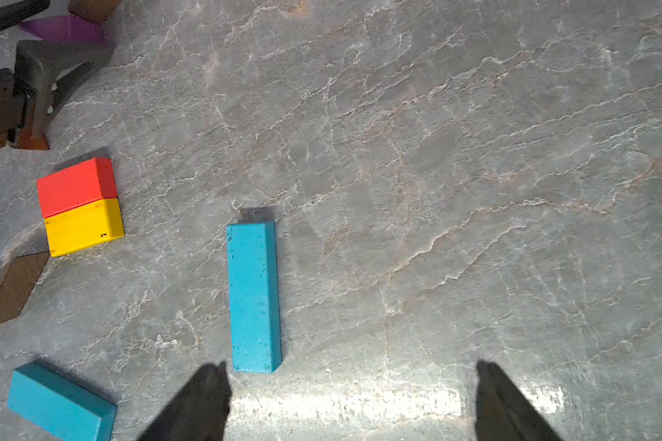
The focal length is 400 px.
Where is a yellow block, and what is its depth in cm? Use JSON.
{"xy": [89, 226], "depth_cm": 29.8}
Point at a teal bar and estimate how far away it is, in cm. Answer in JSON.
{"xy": [65, 409], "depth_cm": 29.9}
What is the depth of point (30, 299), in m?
0.328
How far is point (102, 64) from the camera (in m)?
0.311
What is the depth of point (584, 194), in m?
0.230
